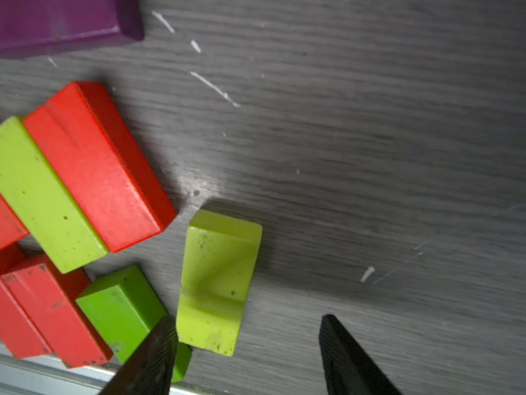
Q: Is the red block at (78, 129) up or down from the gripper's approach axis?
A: up
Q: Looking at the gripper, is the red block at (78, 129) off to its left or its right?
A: left
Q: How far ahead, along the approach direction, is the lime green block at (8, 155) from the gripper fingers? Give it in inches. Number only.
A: 1.0
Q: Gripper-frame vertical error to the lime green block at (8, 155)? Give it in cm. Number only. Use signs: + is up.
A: +5.7
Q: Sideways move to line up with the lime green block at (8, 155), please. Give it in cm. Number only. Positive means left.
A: +9.5
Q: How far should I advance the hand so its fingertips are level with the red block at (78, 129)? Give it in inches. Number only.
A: 0.9
